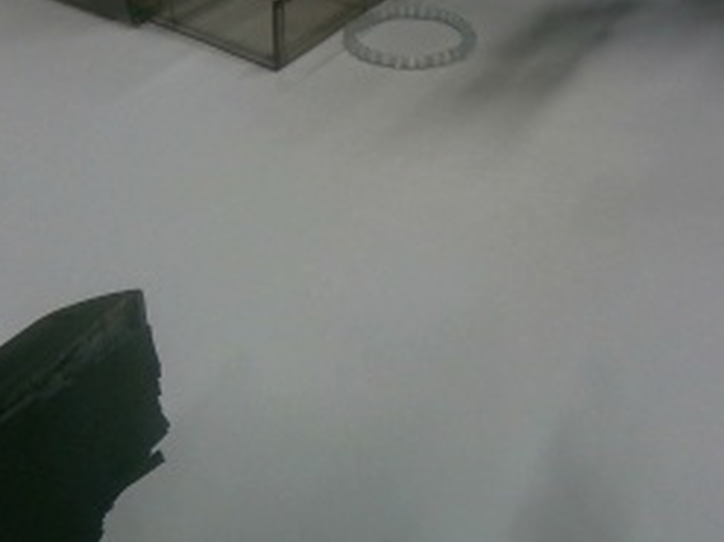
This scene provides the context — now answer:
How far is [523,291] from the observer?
0.663ft

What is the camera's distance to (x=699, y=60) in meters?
0.32

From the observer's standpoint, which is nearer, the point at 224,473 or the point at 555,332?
the point at 224,473

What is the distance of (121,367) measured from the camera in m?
0.08

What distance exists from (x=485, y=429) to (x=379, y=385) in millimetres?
31

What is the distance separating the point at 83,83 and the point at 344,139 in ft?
0.39

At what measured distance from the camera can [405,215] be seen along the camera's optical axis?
0.23m

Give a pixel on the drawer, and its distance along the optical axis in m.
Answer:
[271, 1], 0.282 m

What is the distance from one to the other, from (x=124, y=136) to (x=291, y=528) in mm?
175

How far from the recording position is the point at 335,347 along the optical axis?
18.6cm

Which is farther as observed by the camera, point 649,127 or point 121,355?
point 649,127

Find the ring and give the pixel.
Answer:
(411, 39)

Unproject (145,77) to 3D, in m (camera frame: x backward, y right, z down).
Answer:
(-0.291, -0.095, -0.085)

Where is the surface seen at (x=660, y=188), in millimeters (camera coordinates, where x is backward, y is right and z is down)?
(-242, 117, -32)

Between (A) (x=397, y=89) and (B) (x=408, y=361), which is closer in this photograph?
(B) (x=408, y=361)

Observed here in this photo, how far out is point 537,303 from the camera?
0.20 m

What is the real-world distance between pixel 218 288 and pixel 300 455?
6.5 cm

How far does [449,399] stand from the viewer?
17.3 cm

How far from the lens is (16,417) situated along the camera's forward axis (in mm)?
63
